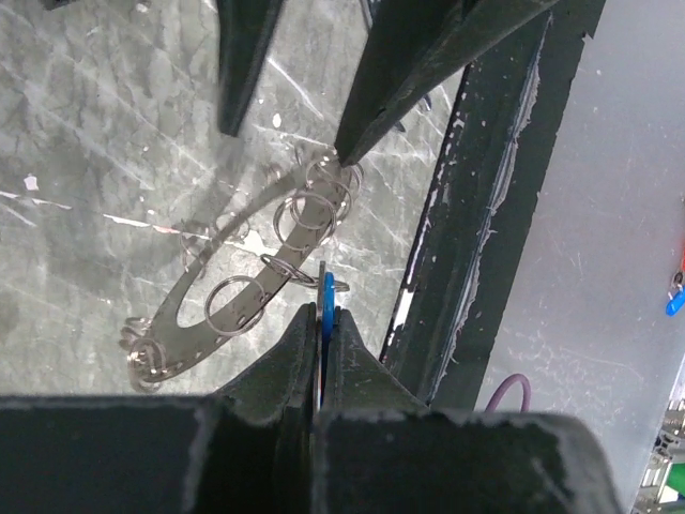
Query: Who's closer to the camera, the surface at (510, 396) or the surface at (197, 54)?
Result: the surface at (197, 54)
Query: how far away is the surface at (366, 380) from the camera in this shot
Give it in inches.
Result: 3.4 in
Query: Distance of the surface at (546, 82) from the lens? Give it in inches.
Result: 15.6 in
